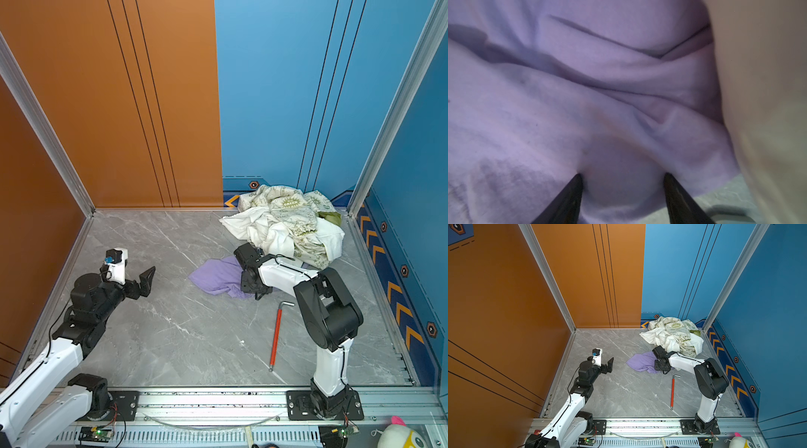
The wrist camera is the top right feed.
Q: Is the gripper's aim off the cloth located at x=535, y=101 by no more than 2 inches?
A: No.
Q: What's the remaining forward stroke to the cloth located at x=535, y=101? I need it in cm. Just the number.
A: 1.2
